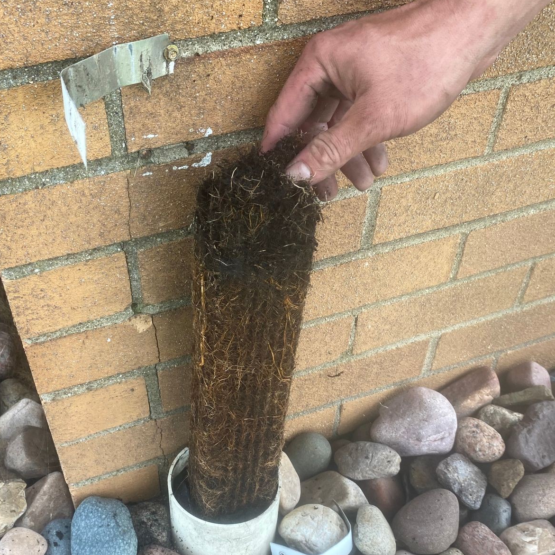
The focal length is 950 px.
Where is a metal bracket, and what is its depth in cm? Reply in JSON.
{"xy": [112, 77], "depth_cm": 73.0}
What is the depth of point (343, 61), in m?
0.745
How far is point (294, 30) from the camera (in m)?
0.779
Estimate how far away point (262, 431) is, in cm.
87.9
